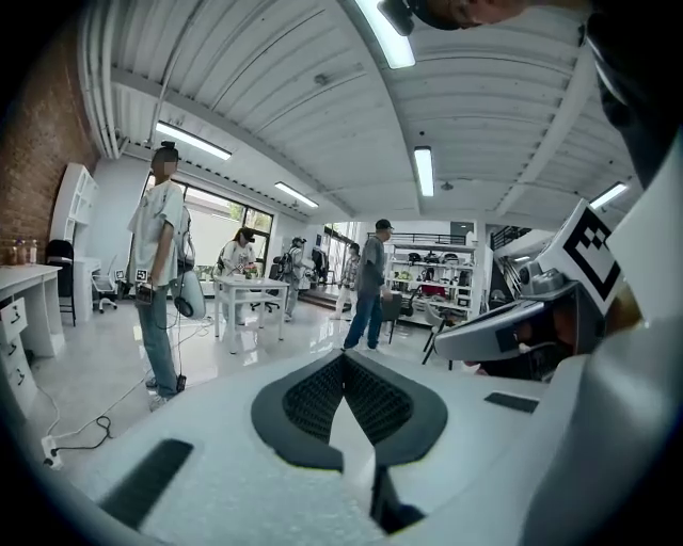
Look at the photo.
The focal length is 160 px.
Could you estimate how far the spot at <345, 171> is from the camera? Around 107 in
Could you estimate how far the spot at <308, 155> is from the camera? Around 91 in
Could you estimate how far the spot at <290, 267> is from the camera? Around 118 in
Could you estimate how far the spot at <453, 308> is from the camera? Around 136 in
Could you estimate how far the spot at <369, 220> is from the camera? Around 175 in
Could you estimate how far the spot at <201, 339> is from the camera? Around 59 in
